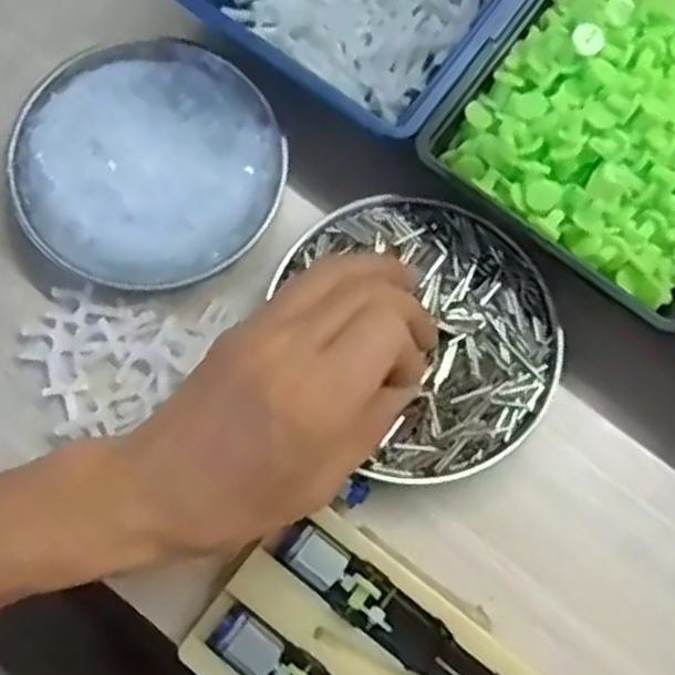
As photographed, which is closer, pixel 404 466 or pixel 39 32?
pixel 404 466

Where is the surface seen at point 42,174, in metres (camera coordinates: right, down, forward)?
(-0.145, -0.080, 0.409)

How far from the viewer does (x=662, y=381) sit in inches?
15.88

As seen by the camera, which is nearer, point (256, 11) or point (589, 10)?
point (589, 10)

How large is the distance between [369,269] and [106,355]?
14.1 centimetres

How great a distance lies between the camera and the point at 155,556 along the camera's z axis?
0.312 m

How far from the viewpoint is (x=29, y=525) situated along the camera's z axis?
1.002 feet

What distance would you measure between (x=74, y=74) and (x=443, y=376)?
239mm

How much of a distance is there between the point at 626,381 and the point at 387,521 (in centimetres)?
13.0

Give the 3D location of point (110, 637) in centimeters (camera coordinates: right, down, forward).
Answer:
(-17.1, 22.4, 62.7)

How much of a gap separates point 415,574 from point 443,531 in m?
0.029

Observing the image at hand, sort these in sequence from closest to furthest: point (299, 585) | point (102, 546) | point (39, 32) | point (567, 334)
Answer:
point (102, 546) → point (299, 585) → point (567, 334) → point (39, 32)

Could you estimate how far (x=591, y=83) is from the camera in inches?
15.38

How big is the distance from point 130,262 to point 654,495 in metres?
0.270

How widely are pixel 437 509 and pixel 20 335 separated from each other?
21.6 centimetres

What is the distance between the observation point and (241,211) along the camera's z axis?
0.411 meters

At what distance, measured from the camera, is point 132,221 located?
40.4 centimetres

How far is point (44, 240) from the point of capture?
1.321ft

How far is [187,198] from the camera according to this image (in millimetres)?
401

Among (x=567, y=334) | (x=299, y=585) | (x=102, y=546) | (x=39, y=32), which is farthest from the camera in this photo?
(x=39, y=32)

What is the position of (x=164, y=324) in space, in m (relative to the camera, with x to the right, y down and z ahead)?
(-0.084, -0.006, 0.408)

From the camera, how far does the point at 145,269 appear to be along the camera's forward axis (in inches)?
15.97
